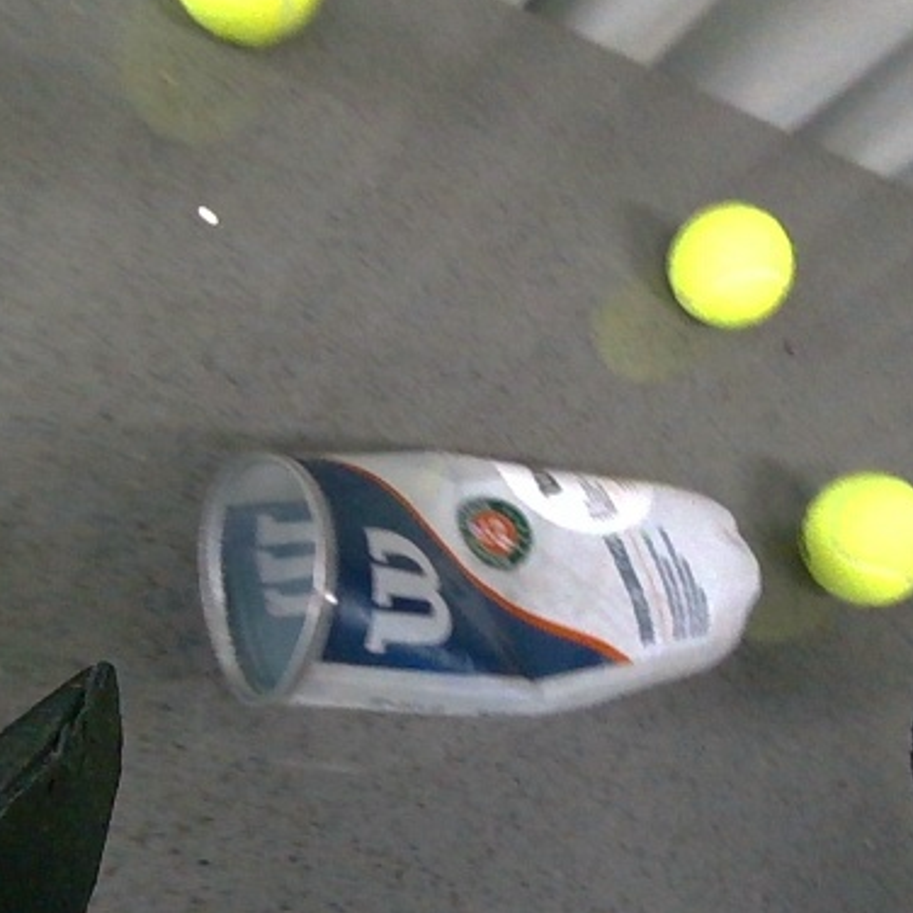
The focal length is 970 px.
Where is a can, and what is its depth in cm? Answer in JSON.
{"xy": [416, 581], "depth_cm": 27.9}
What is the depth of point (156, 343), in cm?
34.8
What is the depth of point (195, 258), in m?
0.375
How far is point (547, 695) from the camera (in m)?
0.312
